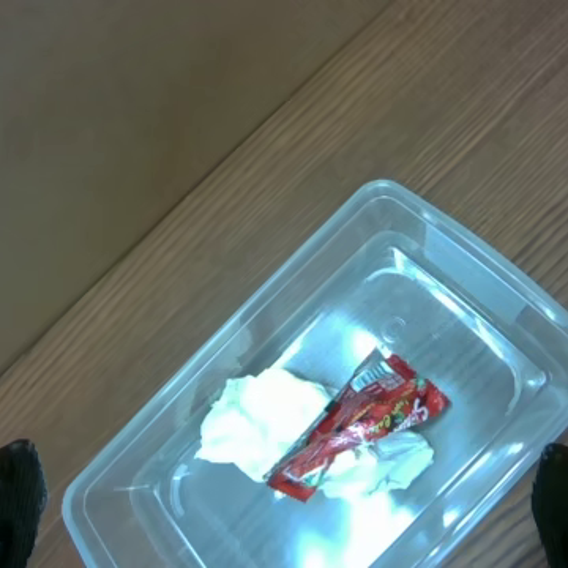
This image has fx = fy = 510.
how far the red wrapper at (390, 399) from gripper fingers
About 28.3 centimeters straight-line.
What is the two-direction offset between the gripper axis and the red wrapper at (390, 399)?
Go 7.2 centimeters to the right and 15.6 centimeters down.
